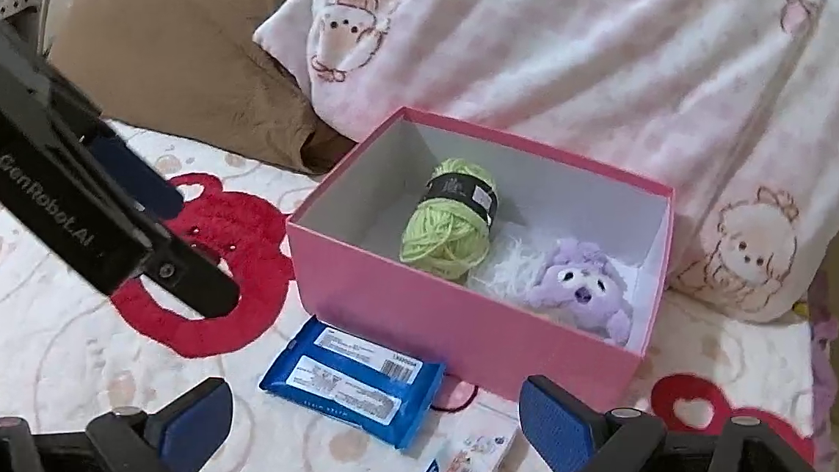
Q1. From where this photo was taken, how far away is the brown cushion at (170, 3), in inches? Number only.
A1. 25.8

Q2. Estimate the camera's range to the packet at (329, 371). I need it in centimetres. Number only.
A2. 42.5

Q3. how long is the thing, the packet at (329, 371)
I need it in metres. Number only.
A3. 0.126

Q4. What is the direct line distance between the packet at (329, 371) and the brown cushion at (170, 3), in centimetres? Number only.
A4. 55.4

